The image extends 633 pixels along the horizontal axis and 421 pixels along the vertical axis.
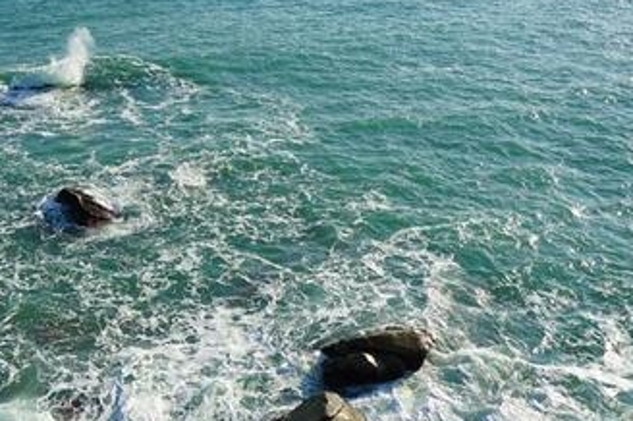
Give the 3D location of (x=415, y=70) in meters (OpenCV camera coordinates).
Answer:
(6.72, -9.73, 52.13)

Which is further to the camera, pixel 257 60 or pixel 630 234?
pixel 257 60

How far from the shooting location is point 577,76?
52.1 m

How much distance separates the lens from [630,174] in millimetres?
38662

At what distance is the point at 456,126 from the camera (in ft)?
142

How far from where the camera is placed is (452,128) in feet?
141

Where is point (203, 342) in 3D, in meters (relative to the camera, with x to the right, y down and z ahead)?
(-3.89, 4.53, 25.10)

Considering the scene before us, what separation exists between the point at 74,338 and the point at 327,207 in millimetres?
13684

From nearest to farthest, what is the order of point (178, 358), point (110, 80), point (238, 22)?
point (178, 358), point (110, 80), point (238, 22)

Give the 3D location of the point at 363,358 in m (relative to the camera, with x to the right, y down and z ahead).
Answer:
(1.41, 4.64, 23.92)

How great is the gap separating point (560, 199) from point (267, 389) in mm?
18937

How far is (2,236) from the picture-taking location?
29512 millimetres

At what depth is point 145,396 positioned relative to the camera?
2245cm

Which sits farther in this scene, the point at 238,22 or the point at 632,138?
the point at 238,22

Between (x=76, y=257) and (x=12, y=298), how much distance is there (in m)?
3.41

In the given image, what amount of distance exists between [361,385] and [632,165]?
22.5 m

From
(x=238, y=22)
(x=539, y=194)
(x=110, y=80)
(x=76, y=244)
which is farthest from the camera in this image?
(x=238, y=22)

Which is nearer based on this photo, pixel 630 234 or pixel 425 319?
pixel 425 319

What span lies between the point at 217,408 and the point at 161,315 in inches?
201

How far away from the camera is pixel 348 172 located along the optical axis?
37.4 meters

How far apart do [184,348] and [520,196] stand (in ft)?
61.5

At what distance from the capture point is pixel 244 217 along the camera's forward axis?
3263 centimetres

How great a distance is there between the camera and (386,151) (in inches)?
1570
